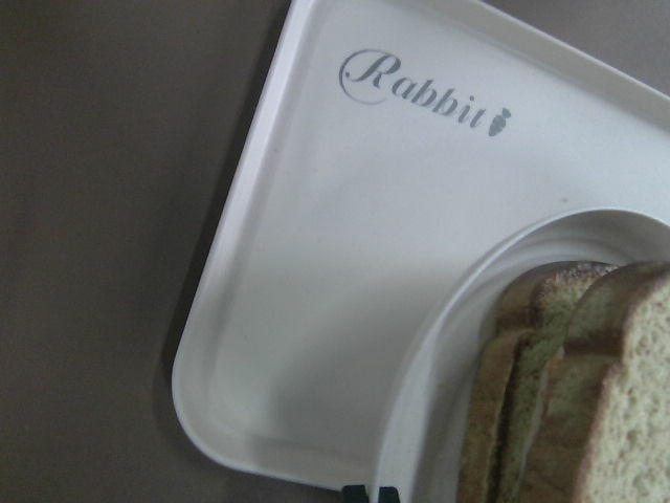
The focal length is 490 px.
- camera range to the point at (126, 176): 20 cm
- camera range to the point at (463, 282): 18 cm
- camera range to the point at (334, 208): 22 cm
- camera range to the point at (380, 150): 23 cm
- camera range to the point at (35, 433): 18 cm
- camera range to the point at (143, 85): 20 cm
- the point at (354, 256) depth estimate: 22 cm
